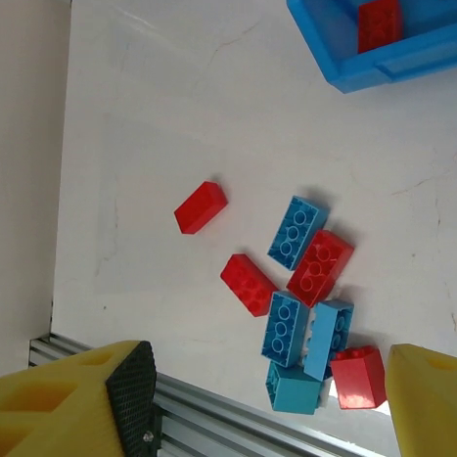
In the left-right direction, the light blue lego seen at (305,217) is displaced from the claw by 3.5 centimetres to the right.
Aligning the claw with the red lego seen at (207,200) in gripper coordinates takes 6.6 centimetres to the left and 9.8 centimetres down.
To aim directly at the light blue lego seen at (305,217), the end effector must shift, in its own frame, down.
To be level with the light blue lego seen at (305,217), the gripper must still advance 24.7 centimetres.
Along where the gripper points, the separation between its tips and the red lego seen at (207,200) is 32.4 centimetres.
